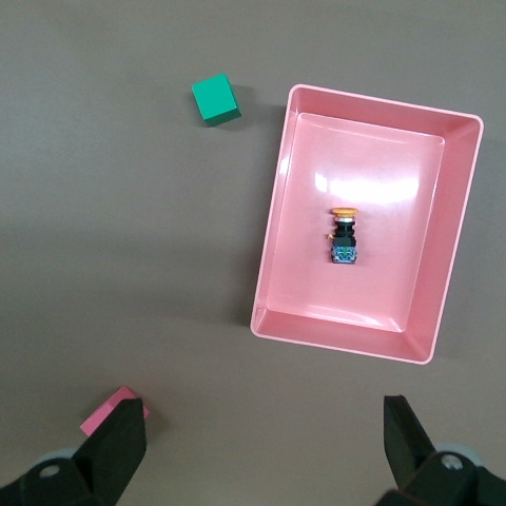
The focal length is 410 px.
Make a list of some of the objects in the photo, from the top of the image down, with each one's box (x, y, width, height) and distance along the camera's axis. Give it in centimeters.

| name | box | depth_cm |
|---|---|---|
| green cube | [192, 74, 49, 52] | 53.8 |
| pink plastic tray | [251, 85, 232, 279] | 59.2 |
| small toy figure | [328, 208, 30, 56] | 58.0 |

